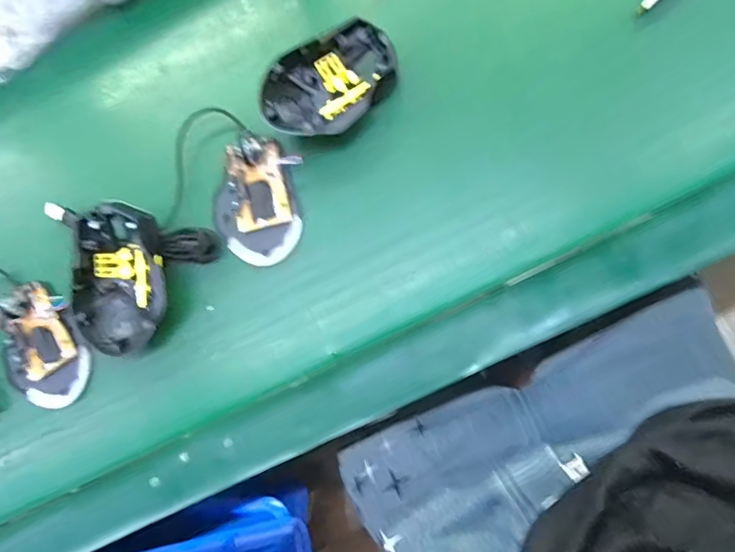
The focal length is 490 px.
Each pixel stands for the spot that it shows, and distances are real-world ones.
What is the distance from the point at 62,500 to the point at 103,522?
0.143ft

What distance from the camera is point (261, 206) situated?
15.93 inches

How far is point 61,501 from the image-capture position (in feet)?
1.31

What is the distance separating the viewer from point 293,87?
41.3 cm

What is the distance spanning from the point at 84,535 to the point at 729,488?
495mm

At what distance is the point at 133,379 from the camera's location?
0.40 meters

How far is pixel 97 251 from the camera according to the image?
394 mm

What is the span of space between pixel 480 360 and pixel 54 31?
0.48 metres

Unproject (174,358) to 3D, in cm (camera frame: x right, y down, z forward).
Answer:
(-16.5, 7.0, 40.8)

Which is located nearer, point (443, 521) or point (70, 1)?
point (443, 521)

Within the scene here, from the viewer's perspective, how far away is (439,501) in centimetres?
43.7

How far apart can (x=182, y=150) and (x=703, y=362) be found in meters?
0.50

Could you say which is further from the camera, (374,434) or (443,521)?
(374,434)

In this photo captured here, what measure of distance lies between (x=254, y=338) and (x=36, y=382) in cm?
19.0

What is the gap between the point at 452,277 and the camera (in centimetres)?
39.2

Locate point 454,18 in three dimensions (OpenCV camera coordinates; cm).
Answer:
(8.0, -23.6, 45.6)

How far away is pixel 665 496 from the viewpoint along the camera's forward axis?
348mm

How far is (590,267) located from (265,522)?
17.78 inches

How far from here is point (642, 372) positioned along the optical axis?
436 mm

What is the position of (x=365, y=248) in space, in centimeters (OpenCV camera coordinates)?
(-0.2, -2.2, 40.2)
